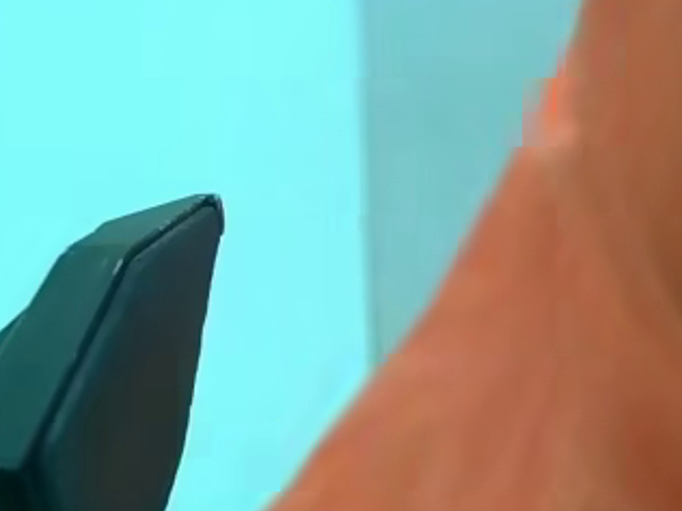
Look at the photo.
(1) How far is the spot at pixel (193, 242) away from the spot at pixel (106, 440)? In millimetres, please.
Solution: 30 millimetres
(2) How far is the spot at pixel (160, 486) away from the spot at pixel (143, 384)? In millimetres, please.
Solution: 14 millimetres
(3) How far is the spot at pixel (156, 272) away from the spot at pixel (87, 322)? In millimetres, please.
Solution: 12 millimetres
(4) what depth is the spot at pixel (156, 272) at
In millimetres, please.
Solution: 85 millimetres
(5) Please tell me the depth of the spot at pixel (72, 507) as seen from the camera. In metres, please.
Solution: 0.069 metres
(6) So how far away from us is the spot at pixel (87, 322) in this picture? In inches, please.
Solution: 2.9 inches
